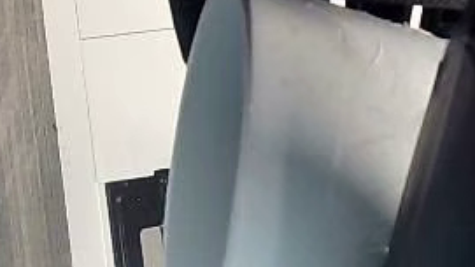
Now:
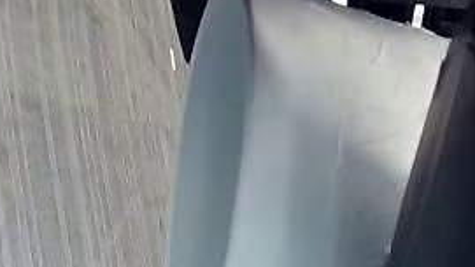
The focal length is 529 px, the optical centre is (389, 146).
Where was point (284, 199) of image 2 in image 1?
moved
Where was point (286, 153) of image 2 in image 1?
moved
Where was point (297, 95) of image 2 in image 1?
moved
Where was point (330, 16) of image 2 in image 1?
moved
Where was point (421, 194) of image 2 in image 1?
on the gripper
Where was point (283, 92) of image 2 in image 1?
moved
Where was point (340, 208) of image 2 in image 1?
moved
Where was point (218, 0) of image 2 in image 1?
on the gripper
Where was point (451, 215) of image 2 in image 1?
on the gripper
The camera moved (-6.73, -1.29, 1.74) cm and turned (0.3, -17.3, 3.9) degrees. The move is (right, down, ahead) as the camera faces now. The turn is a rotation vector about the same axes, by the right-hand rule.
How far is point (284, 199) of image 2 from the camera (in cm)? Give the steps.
Match in image 1: it moved, so can't triangulate
Depth by eye ≈ 8.8 cm
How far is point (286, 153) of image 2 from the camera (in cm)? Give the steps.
Match in image 1: it moved, so can't triangulate
Depth by eye ≈ 8.8 cm
